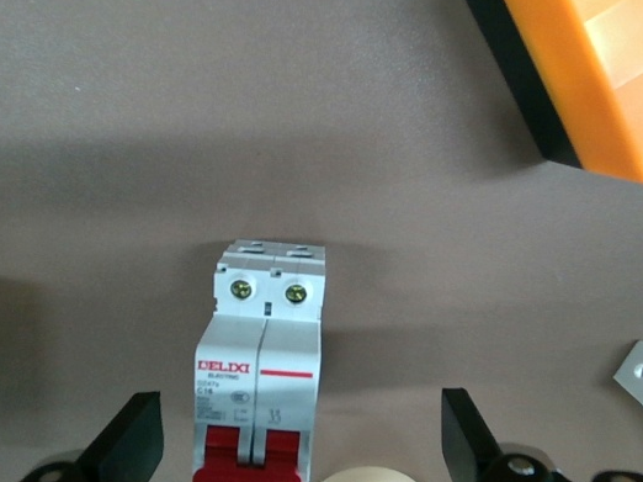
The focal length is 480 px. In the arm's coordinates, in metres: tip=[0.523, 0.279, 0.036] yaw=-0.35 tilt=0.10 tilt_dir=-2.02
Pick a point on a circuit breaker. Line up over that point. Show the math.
Circuit breaker: pixel (258, 359)
Going straight down, the gripper lands at: (301, 398)
Offset right in the picture ≈ -0.011 m
Offset up in the picture ≈ 0.026 m
Picture right, in the arm's axes = (cos(yaw), sin(yaw)) = (cos(-0.35), sin(-0.35)) = (0.939, -0.343)
Picture up, in the arm's axes = (-sin(yaw), cos(yaw)) = (0.343, 0.939)
Move = offset right × picture right + offset up × picture up = -0.011 × (0.939, -0.343) + 0.026 × (0.343, 0.939) = (-0.001, 0.028) m
Target = tip + move = (0.523, 0.279) + (-0.001, 0.028) = (0.522, 0.307) m
Length of the move = √((-0.001)² + 0.028²) = 0.028 m
Lined up to begin with (within 0.02 m)? 0.028 ≥ 0.02, so no
